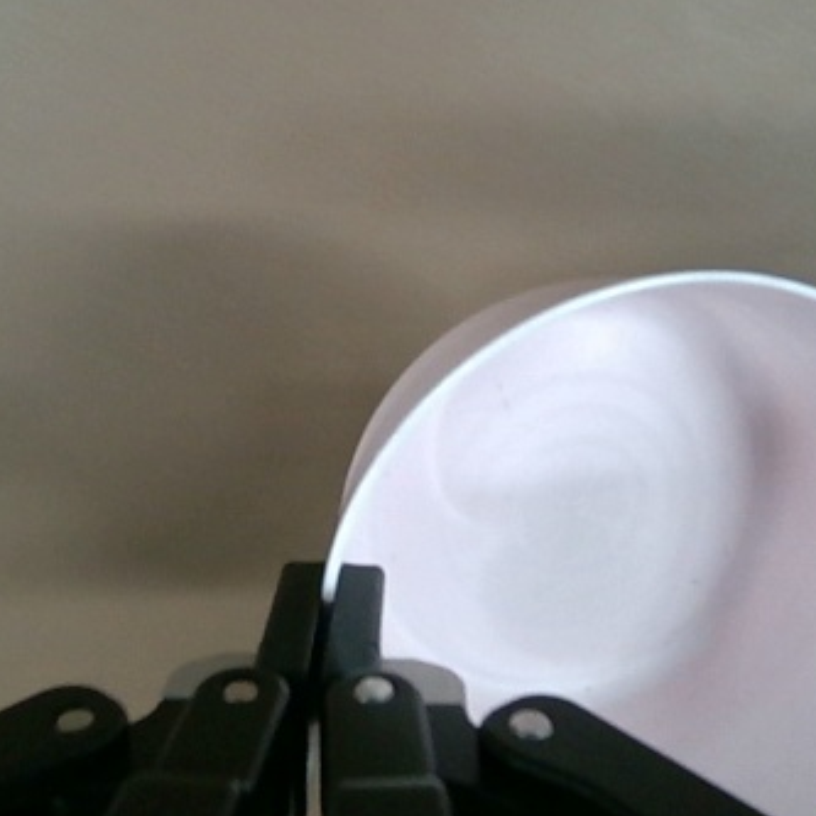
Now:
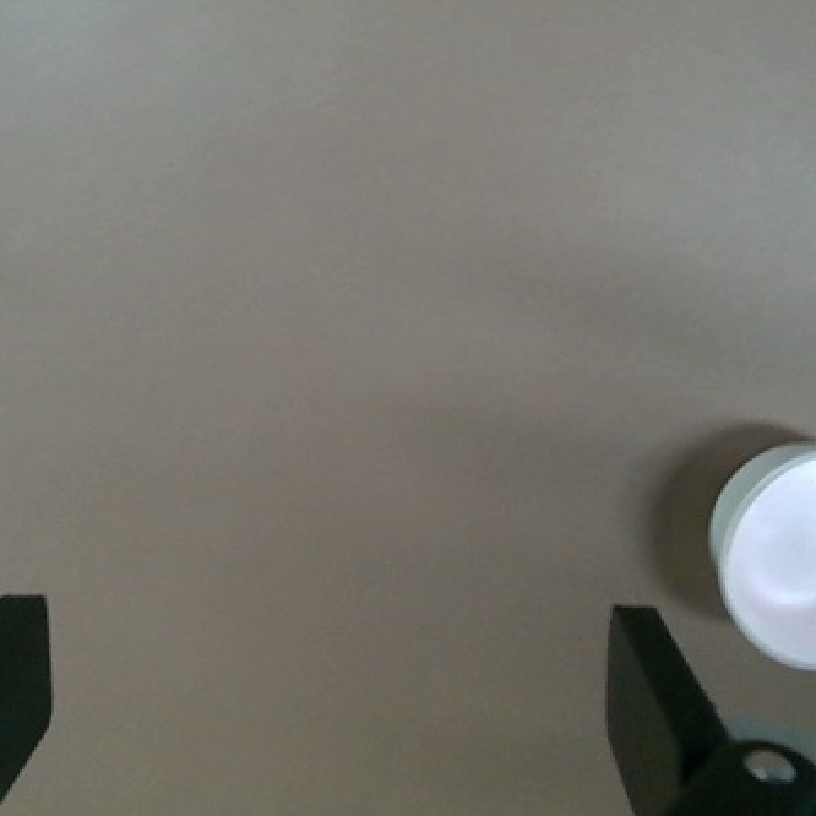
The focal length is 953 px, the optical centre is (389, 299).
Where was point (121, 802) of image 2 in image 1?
out of view
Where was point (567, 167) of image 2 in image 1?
out of view
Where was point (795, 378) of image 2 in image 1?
[722, 209]
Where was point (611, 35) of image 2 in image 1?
out of view
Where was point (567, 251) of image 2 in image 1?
[264, 65]
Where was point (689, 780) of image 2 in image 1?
on the gripper
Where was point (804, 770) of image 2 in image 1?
on the gripper
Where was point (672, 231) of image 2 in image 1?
out of view
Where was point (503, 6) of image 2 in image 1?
out of view
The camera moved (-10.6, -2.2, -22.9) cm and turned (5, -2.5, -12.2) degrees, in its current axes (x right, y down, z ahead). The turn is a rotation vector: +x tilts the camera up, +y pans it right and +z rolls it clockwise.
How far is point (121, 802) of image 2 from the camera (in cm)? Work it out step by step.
Match in image 1: out of view, so can't triangulate
Depth: about 54.1 cm
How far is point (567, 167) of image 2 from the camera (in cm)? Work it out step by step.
Match in image 1: out of view, so can't triangulate
Depth: about 49.9 cm
